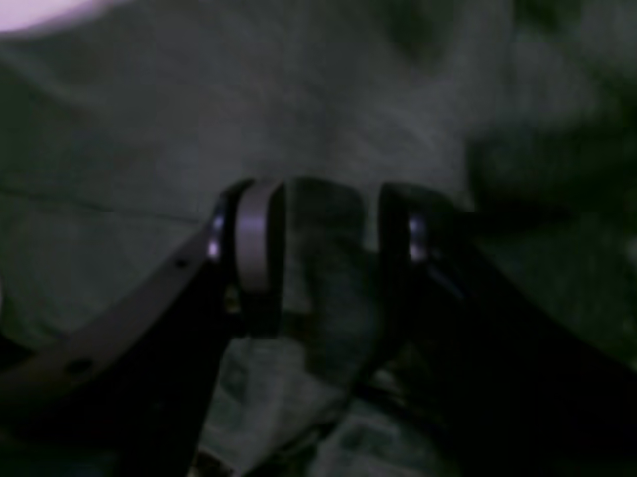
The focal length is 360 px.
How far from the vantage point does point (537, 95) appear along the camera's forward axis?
0.319 feet

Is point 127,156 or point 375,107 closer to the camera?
point 375,107

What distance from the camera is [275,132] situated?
0.468ft

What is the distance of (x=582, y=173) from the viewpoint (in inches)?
3.85

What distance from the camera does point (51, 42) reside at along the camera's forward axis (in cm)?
20.2

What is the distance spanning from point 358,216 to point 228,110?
0.243 feet

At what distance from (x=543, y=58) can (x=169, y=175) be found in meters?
0.164

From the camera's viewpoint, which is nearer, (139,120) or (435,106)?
(435,106)

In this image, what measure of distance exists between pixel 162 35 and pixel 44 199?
7.23 inches

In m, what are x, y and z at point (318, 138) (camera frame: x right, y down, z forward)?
(0.000, -0.036, 0.130)

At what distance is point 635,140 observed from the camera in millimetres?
90

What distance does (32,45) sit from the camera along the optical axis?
0.697 ft

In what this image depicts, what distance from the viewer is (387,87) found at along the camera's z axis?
0.117 meters

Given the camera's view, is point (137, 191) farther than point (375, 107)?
Yes

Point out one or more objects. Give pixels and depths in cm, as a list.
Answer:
- cloth (166, 132): 17.5 cm

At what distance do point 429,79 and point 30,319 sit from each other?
449 millimetres

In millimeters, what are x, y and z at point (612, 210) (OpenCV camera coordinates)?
(80, -8, 97)

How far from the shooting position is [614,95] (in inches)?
3.50
